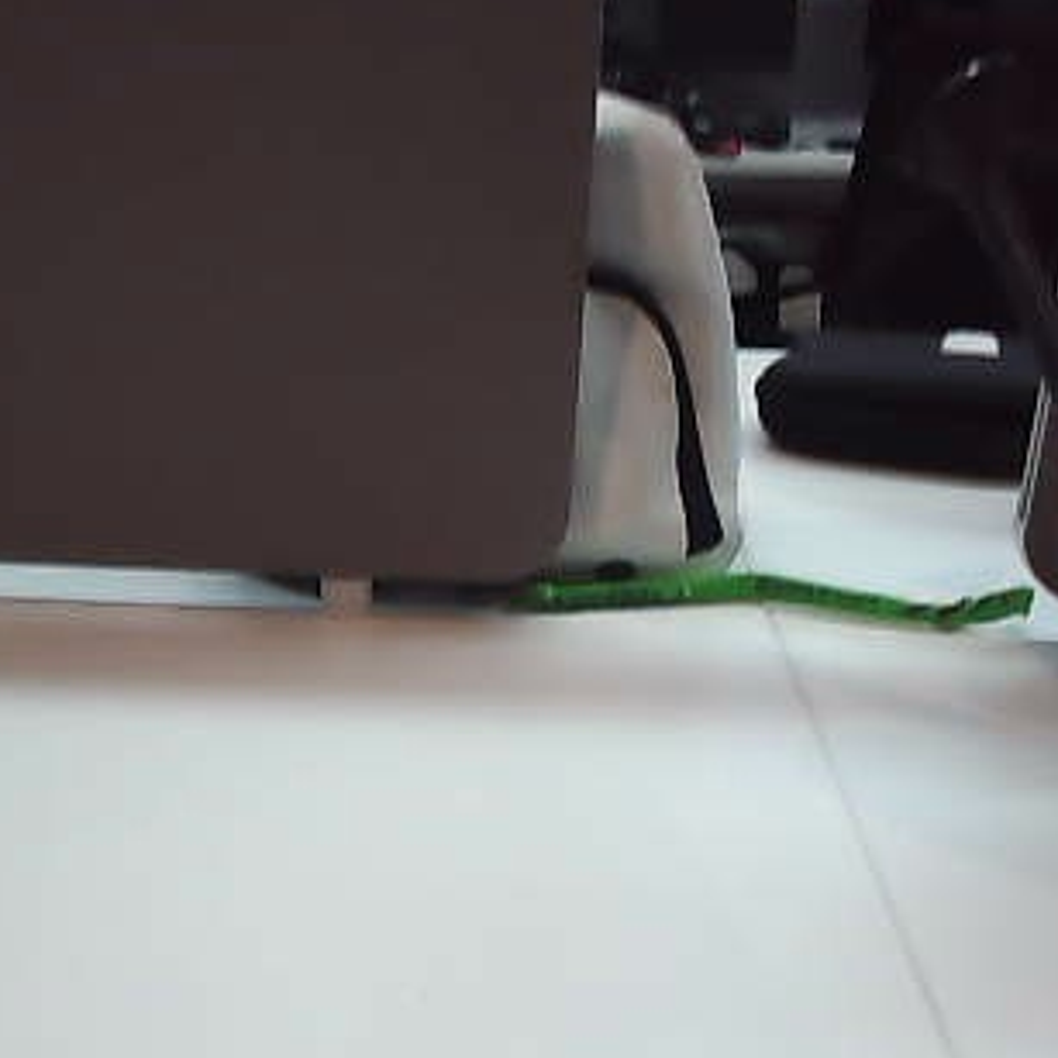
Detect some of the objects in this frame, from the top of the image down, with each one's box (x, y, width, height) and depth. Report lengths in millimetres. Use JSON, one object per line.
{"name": "white bag", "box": [555, 93, 186, 483], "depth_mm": 754}
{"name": "black case", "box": [755, 331, 286, 148], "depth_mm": 1009}
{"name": "green strap", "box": [510, 572, 524, 59], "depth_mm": 772}

